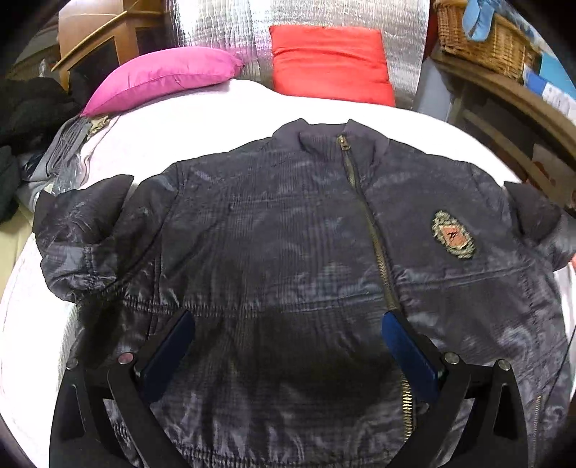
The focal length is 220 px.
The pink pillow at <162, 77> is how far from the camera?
30.4 cm.

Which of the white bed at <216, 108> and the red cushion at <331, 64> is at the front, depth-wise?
The white bed.

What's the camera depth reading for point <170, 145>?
36.7 cm.

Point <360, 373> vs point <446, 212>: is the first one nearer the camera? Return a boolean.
True

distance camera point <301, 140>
26.2 cm.

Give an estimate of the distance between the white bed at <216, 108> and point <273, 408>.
49.1 cm.

